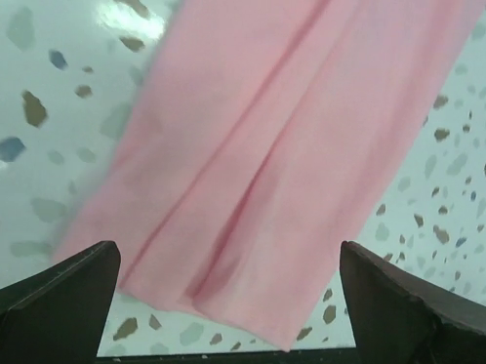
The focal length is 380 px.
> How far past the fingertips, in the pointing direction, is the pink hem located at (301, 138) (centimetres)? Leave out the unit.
13.5
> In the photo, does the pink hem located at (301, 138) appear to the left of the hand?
Nope
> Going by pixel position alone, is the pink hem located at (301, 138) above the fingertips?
Yep
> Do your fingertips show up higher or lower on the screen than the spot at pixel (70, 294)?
Higher
